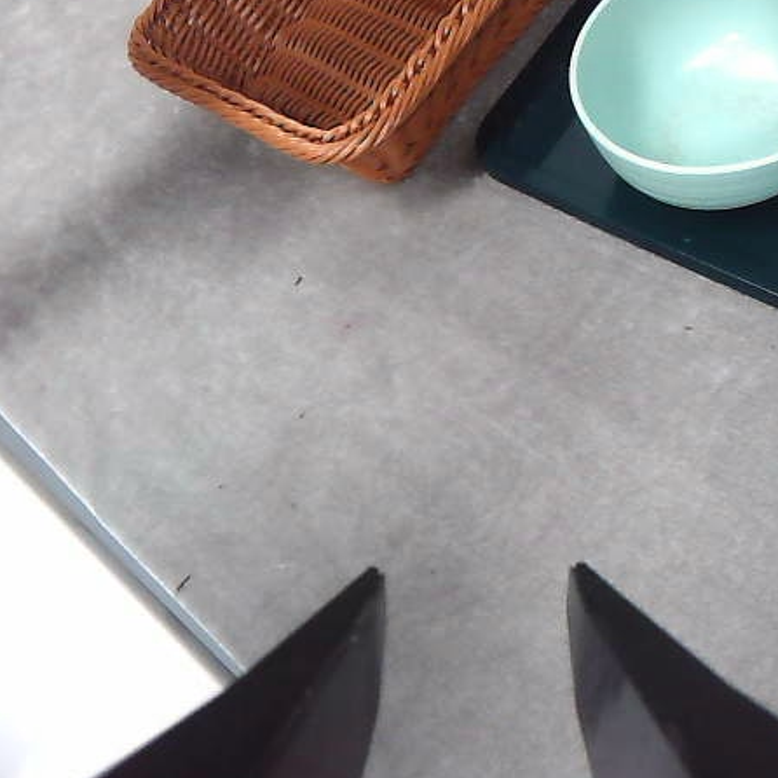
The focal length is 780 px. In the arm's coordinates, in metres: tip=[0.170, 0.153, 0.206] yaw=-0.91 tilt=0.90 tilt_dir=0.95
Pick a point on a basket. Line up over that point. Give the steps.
Basket: pixel (341, 75)
Where the gripper would land: (645, 719)
Error right in the image ~ -0.132 m
Error up in the image ~ 0.338 m
Image right, in the arm's axes = (cos(yaw), sin(yaw)) = (cos(-0.91), sin(-0.91)) = (0.614, -0.790)
Image up, in the arm's axes = (-sin(yaw), cos(yaw)) = (0.790, 0.614)
Move = error right * image right + error up * image up = -0.132 * (0.614, -0.790) + 0.338 * (0.790, 0.614) = (0.186, 0.312) m
Goal = tip + move = (0.170, 0.153) + (0.186, 0.312) = (0.356, 0.465) m
Distance to move = sqrt(0.186**2 + 0.312**2) = 0.363 m
Lined up already (within 0.02 m)? 0.363 >= 0.02, so no
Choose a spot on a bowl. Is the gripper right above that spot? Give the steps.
Bowl: pixel (716, 96)
Where the gripper would land: (645, 719)
Error right in the image ~ 0.061 m
Error up in the image ~ 0.264 m
Image right, in the arm's axes = (cos(yaw), sin(yaw)) = (cos(-0.91), sin(-0.91)) = (0.614, -0.790)
Image up, in the arm's axes = (-sin(yaw), cos(yaw)) = (0.790, 0.614)
Move = error right * image right + error up * image up = 0.061 * (0.614, -0.790) + 0.264 * (0.790, 0.614) = (0.246, 0.114) m
Goal = tip + move = (0.170, 0.153) + (0.246, 0.114) = (0.416, 0.267) m
Distance to move = sqrt(0.246**2 + 0.114**2) = 0.271 m
Lined up (within 0.02 m)? 0.271 >= 0.02, so no
